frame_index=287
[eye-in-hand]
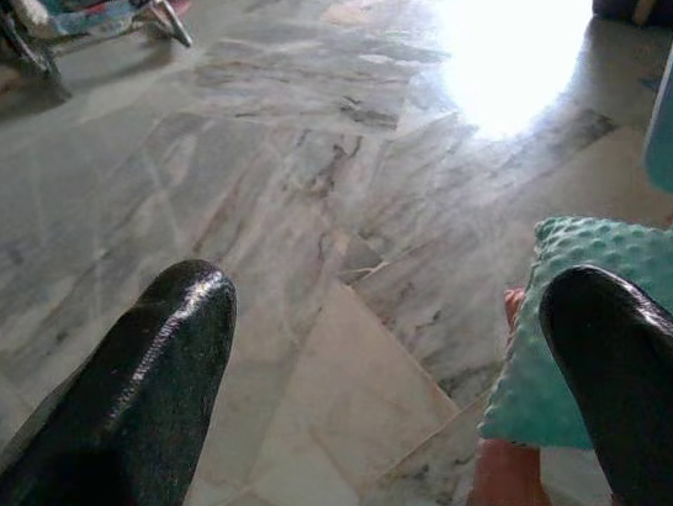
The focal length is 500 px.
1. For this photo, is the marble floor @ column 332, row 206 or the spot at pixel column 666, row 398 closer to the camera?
Between the marble floor @ column 332, row 206 and the spot at pixel column 666, row 398, the one closer to the camera is the spot at pixel column 666, row 398.
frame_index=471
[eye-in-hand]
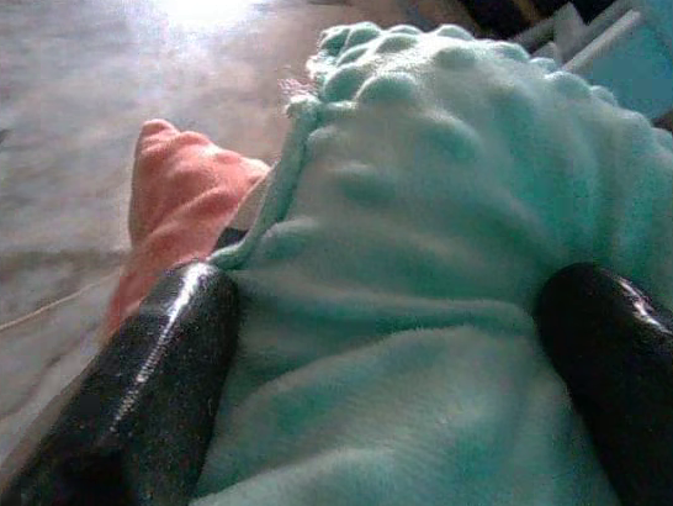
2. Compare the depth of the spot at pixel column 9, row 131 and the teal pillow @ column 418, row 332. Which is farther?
From the camera's viewpoint, the farther of the spot at pixel column 9, row 131 and the teal pillow @ column 418, row 332 is the spot at pixel column 9, row 131.
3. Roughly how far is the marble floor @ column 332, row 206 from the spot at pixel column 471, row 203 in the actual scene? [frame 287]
The distance separating the marble floor @ column 332, row 206 and the spot at pixel column 471, row 203 is roughly 32.1 cm.
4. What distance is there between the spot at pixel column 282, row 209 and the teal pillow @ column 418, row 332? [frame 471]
The spot at pixel column 282, row 209 and the teal pillow @ column 418, row 332 are 3.9 cm apart.
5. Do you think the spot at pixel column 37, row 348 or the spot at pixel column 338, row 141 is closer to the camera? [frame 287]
From the camera's viewpoint, the closer of the spot at pixel column 37, row 348 and the spot at pixel column 338, row 141 is the spot at pixel column 37, row 348.
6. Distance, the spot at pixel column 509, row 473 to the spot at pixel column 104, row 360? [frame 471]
From the spot at pixel column 509, row 473 to the spot at pixel column 104, row 360 it is 5.7 cm.
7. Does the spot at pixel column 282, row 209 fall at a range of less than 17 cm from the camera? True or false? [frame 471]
True.
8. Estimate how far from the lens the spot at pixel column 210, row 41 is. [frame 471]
Along the camera's viewing axis, the spot at pixel column 210, row 41 is 74.9 cm out.
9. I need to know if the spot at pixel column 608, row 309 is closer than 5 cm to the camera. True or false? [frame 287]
False.
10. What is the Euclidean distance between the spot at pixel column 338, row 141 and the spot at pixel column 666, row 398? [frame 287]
Between the spot at pixel column 338, row 141 and the spot at pixel column 666, row 398, the distance is 129.2 cm.
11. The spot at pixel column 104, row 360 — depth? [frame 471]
Seen from the camera, the spot at pixel column 104, row 360 lies at a depth of 6.6 cm.
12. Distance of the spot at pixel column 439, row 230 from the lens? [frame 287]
The spot at pixel column 439, row 230 lies at roughly 109.1 cm from the camera.
